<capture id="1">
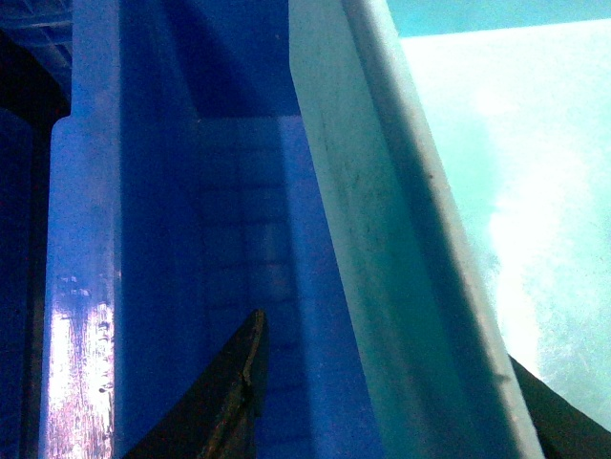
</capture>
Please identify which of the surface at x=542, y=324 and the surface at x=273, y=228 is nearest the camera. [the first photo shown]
The surface at x=542, y=324.
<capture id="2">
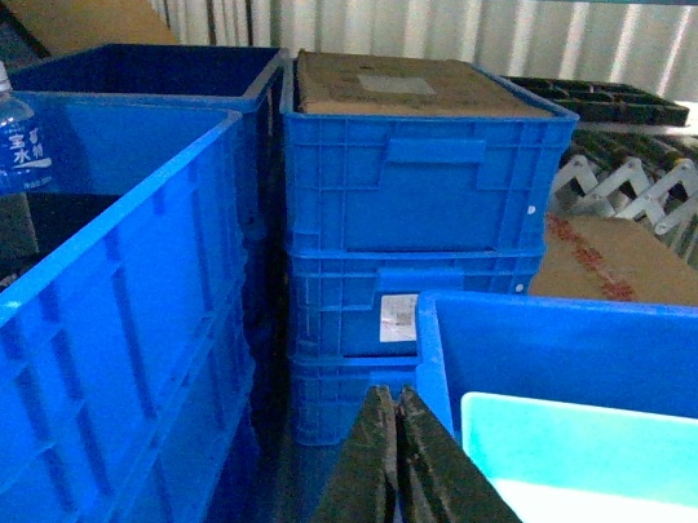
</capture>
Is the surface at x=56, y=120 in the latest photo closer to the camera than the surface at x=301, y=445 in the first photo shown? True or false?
False.
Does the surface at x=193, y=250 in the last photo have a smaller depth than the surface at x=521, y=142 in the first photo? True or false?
False.
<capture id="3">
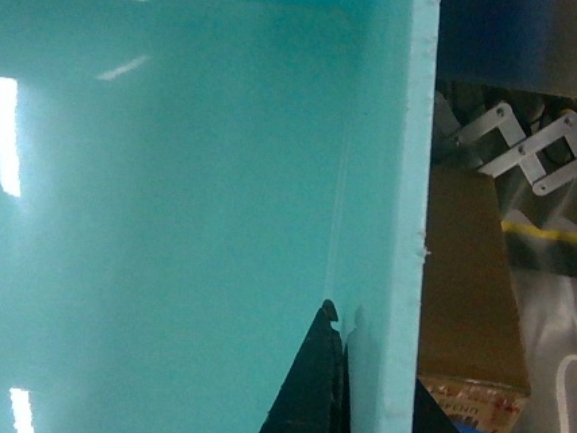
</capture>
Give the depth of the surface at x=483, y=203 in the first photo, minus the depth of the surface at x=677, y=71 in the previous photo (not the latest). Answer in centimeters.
-135.3 cm.
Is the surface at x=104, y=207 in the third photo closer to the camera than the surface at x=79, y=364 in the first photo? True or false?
False.
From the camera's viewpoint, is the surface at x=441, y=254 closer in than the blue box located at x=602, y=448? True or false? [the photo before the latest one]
False.
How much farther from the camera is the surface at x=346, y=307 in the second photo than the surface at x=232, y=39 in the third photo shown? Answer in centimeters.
45.5 cm.
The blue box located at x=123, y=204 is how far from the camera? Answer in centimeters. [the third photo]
Approx. 17.2 cm.
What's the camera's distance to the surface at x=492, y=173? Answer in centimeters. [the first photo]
Approx. 17.6 cm.
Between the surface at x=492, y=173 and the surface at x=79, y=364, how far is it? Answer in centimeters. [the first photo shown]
Approx. 17.4 cm.
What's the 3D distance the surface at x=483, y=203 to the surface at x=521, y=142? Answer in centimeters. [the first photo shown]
Approx. 3.7 cm.
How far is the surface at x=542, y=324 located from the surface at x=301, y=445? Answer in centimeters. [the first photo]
Approx. 16.8 cm.
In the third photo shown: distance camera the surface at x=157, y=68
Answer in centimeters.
Approx. 17.9 cm.
